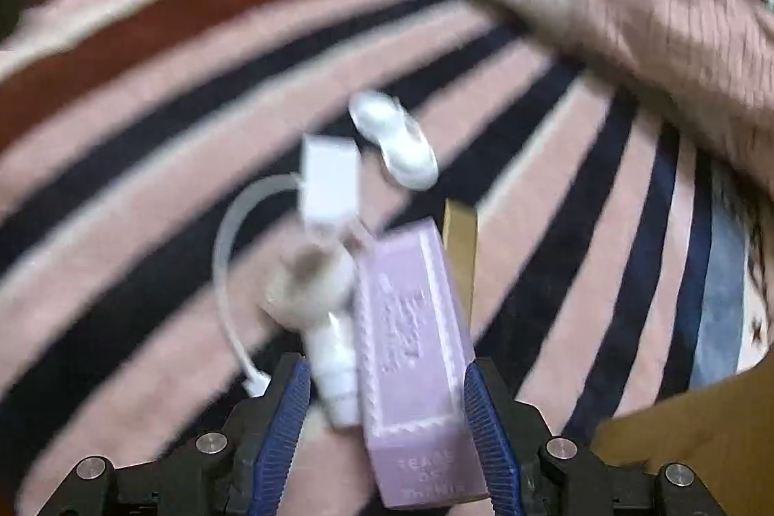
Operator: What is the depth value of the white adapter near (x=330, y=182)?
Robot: approx. 197 mm
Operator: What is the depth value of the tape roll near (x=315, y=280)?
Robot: approx. 153 mm
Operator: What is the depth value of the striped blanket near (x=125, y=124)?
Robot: approx. 184 mm
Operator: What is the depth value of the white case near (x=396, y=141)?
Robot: approx. 222 mm
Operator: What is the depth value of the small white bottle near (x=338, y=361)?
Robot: approx. 152 mm
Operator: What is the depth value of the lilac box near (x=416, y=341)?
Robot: approx. 144 mm
